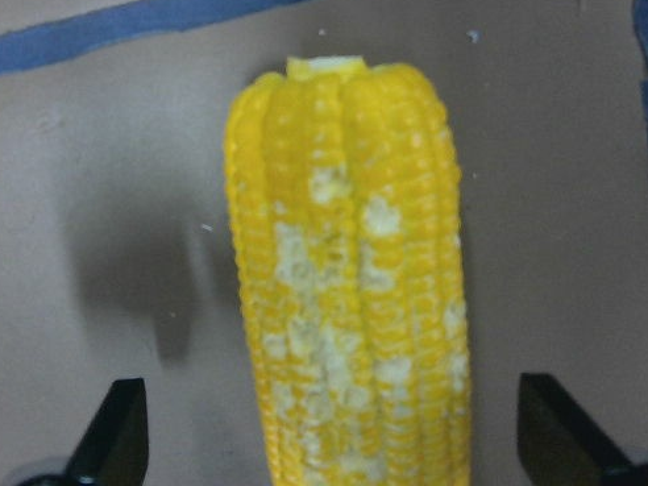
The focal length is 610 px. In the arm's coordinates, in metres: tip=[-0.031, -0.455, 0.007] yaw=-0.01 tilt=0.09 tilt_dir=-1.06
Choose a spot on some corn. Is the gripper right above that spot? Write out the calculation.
Corn: at (345, 175)
Going straight down, the gripper lands at: (327, 391)
Gap right in the picture ≈ -0.002 m
Gap up in the picture ≈ 0.065 m
Picture right, in the arm's axes = (cos(yaw), sin(yaw)) = (cos(-0.01), sin(-0.01)) = (1.000, -0.010)
Picture up, in the arm's axes = (-sin(yaw), cos(yaw)) = (0.010, 1.000)
Move = gap right · picture right + gap up · picture up = -0.002 · (1.000, -0.010) + 0.065 · (0.010, 1.000) = (-0.001, 0.065) m
Target = tip + move = (-0.031, -0.455) + (-0.001, 0.065) = (-0.032, -0.390) m
Distance to move = √((-0.001)² + 0.065²) = 0.065 m
Lined up (within 0.02 m)? 0.065 ≥ 0.02, so no
